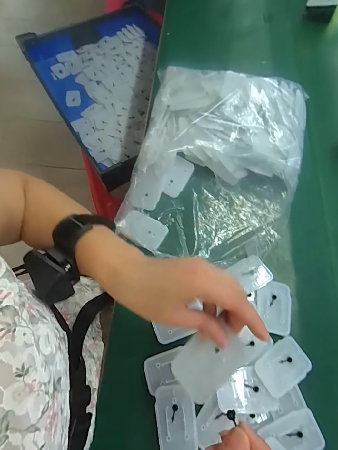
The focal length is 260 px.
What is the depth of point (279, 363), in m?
0.309
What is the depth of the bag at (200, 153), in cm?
41.2
